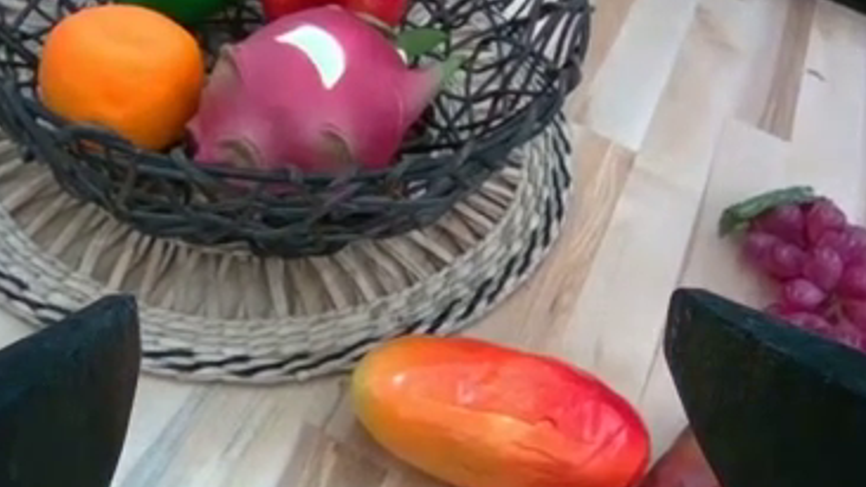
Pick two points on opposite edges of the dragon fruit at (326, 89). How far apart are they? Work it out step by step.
True span ≈ 11.1 cm
Edges: (204, 89), (438, 89)
Span in pixels = 438 - 204 = 234 px
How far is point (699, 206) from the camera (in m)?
0.449
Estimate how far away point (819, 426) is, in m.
0.076
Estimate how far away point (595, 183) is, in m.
0.448
